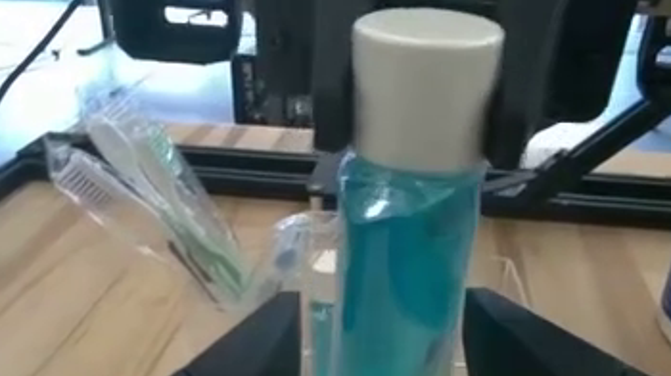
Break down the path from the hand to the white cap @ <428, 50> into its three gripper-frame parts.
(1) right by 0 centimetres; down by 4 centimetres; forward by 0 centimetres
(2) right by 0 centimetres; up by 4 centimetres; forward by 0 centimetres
2
